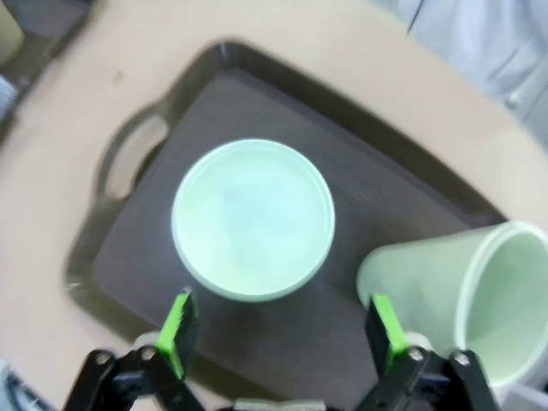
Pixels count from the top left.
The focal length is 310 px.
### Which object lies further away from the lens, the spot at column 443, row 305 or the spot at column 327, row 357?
The spot at column 327, row 357

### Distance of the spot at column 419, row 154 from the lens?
About 0.271 meters

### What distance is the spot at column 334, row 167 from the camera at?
About 0.277 meters

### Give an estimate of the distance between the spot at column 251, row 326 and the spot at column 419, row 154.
About 0.221 meters

